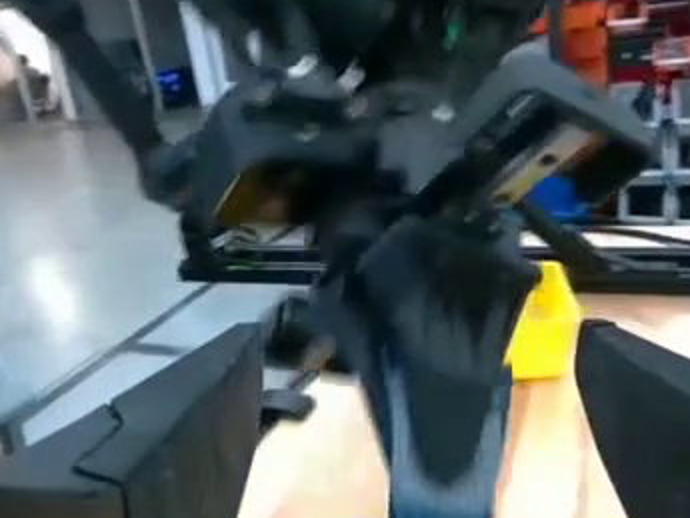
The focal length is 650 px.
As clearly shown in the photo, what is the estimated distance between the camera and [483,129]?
0.174 m

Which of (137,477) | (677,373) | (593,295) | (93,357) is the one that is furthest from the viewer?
(93,357)

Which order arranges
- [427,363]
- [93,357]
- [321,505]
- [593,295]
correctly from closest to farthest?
[427,363] → [321,505] → [593,295] → [93,357]

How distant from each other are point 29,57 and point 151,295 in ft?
9.404

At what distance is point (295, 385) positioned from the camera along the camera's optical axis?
54.9 centimetres

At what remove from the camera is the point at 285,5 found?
23.0cm

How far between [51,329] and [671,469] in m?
3.065

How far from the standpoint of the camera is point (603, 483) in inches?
15.48

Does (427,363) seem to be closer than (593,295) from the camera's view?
Yes

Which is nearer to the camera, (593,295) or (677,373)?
(677,373)

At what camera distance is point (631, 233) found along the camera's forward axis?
2.408ft

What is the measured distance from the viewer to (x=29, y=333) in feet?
9.327

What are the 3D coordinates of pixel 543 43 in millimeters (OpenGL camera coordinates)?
(746, 815, -2385)

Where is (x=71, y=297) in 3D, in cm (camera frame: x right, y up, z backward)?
(-133.4, -18.3, -315.9)

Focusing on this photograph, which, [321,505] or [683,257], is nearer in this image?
[321,505]

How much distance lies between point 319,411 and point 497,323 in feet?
1.094

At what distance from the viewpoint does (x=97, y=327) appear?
9.118 ft

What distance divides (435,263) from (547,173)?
43 millimetres

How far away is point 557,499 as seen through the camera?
388mm

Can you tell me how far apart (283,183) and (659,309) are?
47.2 centimetres

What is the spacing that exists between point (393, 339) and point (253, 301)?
265.3cm

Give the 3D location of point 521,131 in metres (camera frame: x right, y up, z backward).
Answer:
(0.048, 0.035, -0.173)

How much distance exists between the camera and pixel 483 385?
7.52 inches
